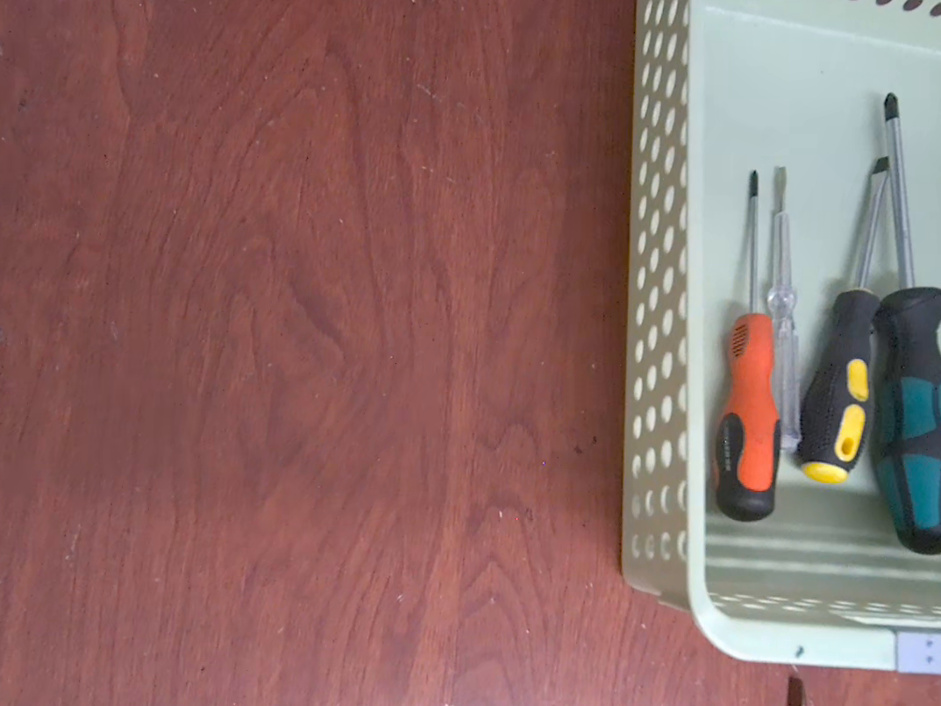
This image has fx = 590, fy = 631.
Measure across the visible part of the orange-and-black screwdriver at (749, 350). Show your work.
True span ~ 16.1 cm
Opposite edges: (744, 521), (756, 172)
Span in the image = sqrt((756 - 744)**2 + (521 - 172)**2) = 349 px
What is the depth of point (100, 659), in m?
0.22
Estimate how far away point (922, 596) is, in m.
0.27
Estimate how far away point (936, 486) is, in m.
0.24
